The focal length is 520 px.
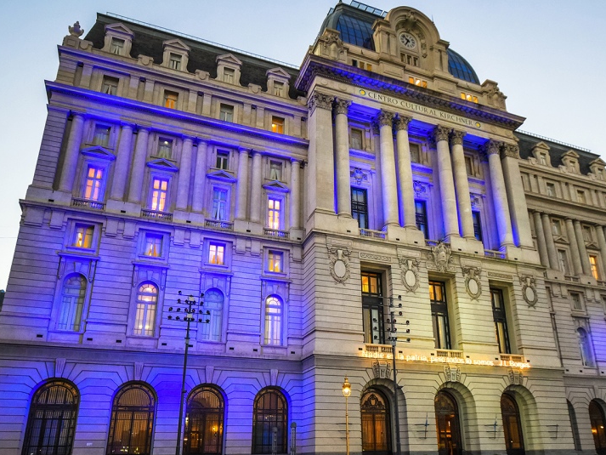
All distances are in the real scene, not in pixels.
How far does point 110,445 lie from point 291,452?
37.7 ft

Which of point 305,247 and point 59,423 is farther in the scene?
point 305,247

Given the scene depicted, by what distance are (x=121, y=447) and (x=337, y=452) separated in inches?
534

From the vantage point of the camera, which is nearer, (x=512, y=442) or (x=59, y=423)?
(x=59, y=423)

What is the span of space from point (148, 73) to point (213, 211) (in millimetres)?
12599

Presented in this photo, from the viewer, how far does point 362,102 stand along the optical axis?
45.7 metres

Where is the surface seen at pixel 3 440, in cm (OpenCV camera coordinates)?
(-1702, 1219, 3076)

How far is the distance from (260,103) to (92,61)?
13.3 m

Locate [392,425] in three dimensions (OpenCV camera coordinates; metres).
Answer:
(6.44, 14.22, 36.39)

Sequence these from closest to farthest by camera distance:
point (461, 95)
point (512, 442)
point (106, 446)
1. point (106, 446)
2. point (512, 442)
3. point (461, 95)

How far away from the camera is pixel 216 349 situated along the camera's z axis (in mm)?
36256

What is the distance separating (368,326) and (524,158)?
31011 mm

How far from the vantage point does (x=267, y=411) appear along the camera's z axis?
36375 mm

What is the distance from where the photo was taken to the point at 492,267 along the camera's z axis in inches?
1692

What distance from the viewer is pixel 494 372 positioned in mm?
38914

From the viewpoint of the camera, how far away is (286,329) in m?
38.7

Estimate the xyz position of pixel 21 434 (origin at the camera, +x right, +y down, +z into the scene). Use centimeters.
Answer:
(-1635, 1210, 3135)

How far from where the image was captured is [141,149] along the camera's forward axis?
40764 millimetres

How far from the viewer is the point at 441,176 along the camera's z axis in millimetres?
45744

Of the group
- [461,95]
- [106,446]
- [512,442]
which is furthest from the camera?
[461,95]

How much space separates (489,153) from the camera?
162ft

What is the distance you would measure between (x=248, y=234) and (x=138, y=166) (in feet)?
31.3

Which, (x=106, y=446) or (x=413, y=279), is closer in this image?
(x=106, y=446)
